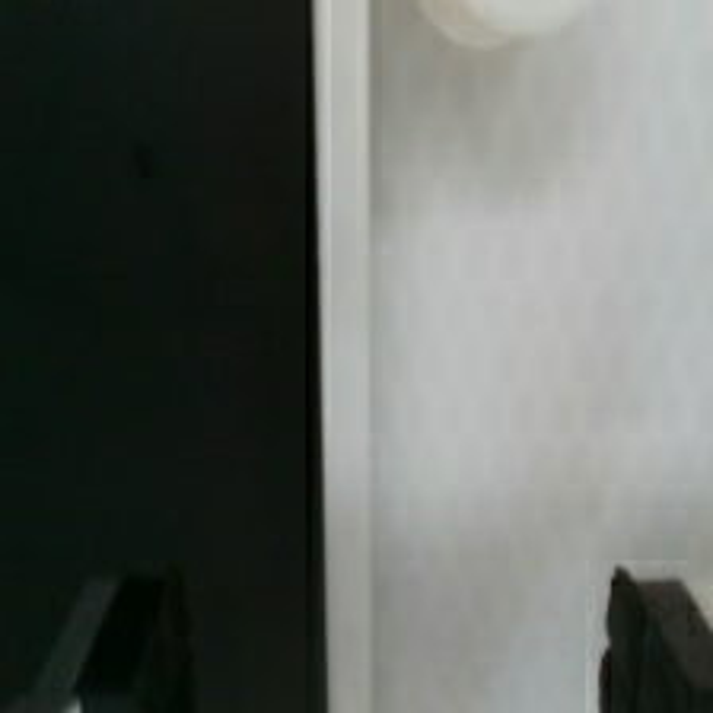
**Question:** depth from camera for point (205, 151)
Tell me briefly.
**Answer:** Roughly 9.3 centimeters.

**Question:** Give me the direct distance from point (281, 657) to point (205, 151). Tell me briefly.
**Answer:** Around 6.2 centimeters, point to point.

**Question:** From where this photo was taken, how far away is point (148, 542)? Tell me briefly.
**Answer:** I'd say 10.7 centimeters.

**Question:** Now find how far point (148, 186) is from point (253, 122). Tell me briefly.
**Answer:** I get 2.1 centimeters.

